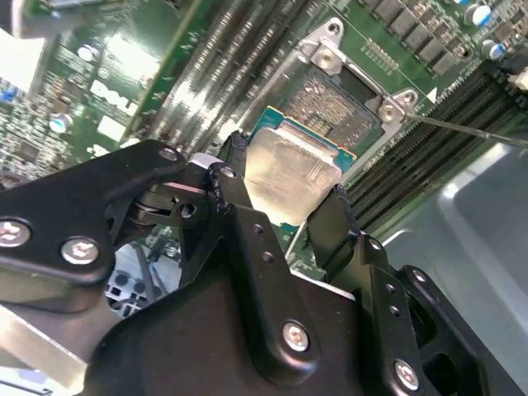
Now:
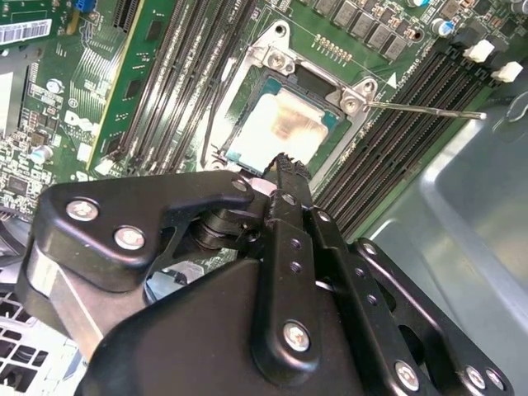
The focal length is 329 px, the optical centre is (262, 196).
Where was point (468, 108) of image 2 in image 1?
[498, 132]
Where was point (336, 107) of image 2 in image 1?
[373, 114]
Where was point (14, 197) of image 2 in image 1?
[23, 163]
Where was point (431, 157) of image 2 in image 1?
[454, 174]
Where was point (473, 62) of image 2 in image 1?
[517, 88]
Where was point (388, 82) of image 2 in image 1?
[427, 95]
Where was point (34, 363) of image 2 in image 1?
hidden
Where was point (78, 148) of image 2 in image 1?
[100, 121]
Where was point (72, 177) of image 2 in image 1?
[88, 150]
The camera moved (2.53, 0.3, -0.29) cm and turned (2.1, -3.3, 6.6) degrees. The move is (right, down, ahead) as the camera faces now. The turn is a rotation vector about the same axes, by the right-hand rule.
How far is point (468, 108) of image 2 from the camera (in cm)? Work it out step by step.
Same point in image 1: (498, 132)
Lens distortion: small
Corrected for the turn = (498, 132) rotated by (-2.1, 3.3, -6.6) degrees = (517, 113)
Disparity in x = 517 - 468 = 49 px
Pixels from centre = 517 - 262 = 255 px
Depth = (focal length × move right - pixels from centre × move ahead) / disparity = (329 × 2.53 - 255 × (-0.29)) / 49 = (832.37 - (-73.95)) / 49 = 906.32 / 49 = 18.5 cm
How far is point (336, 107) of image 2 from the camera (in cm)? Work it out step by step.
Same point in image 1: (373, 114)
Lens distortion: small
Corrected for the turn = (373, 114) rotated by (-2.1, 3.3, -6.6) degrees = (384, 112)
Disparity in x = 384 - 336 = 48 px
Pixels from centre = 384 - 262 = 122 px
Depth = (focal length × move right - pixels from centre × move ahead) / disparity = (329 × 2.53 - 122 × (-0.29)) / 48 = (832.37 - (-35.38)) / 48 = 867.75 / 48 = 18.1 cm
